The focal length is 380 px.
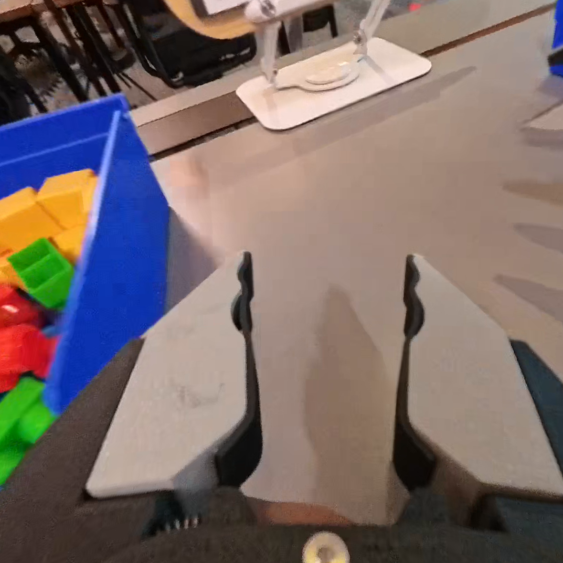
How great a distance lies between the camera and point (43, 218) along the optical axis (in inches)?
13.37

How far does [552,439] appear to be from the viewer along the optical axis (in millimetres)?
62

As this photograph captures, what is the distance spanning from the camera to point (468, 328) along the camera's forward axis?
0.09 meters

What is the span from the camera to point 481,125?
0.36 meters

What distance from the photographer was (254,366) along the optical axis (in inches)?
3.36

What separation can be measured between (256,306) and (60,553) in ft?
0.75

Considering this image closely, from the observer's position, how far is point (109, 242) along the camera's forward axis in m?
0.23

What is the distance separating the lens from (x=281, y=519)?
19.0 centimetres

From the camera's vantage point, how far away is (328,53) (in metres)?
0.56

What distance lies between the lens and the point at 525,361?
7.9 centimetres

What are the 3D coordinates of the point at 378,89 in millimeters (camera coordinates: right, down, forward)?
(120, -229, 450)

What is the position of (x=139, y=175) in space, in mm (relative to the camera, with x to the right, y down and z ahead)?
(-108, -84, 323)

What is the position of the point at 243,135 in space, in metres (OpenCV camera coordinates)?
(-0.039, -0.171, 0.464)
